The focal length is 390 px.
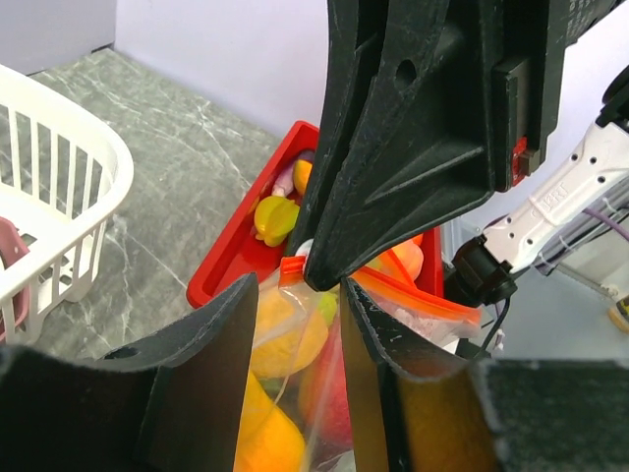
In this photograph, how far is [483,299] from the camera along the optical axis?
0.529 metres

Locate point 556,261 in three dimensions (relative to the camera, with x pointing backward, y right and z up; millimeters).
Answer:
(-790, 504, -47)

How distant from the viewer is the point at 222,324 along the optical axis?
0.094 metres

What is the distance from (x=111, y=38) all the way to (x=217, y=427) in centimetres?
87.4

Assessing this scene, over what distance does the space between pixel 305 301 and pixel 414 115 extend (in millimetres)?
82

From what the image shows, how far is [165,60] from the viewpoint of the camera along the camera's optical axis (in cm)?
76.4

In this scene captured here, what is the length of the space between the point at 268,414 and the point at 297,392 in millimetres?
19

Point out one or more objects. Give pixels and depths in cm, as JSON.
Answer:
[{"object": "zipper", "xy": [418, 304], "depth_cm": 27.1}]

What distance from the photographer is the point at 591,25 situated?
0.144 metres

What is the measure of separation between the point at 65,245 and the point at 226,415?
0.218 meters

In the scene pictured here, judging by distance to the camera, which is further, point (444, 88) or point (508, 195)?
point (508, 195)

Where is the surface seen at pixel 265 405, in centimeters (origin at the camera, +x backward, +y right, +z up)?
(-20.7, -2.6, -9.0)

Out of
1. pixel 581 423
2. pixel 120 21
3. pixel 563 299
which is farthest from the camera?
pixel 563 299

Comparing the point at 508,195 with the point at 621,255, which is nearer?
the point at 508,195

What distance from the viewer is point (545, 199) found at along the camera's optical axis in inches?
17.49

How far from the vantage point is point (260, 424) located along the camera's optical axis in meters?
0.202

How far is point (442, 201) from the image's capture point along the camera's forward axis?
15.2 cm

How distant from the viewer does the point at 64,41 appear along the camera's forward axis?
0.644 metres
